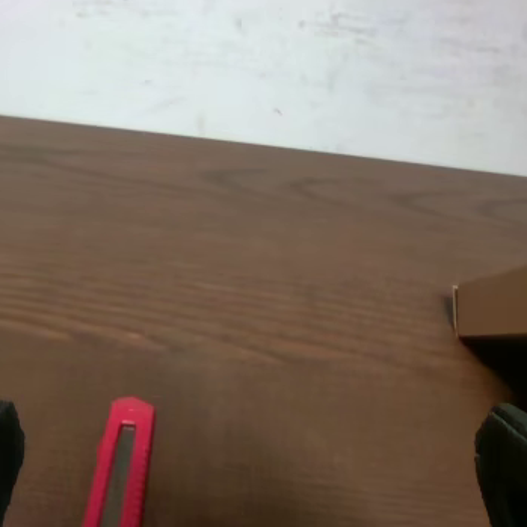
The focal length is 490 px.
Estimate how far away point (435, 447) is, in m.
0.28
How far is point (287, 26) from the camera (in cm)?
50.6
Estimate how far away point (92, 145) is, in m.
0.55
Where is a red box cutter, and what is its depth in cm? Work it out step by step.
Location: (115, 502)
Endpoints: (99, 460), (146, 469)
Size in the image = √((146 - 99)² + (469 - 460)²) = 48 px
True size ≈ 2.4 cm
Distance = focal length · true size / size in the image = 490 · 2.4 / 48 = 24.5 cm
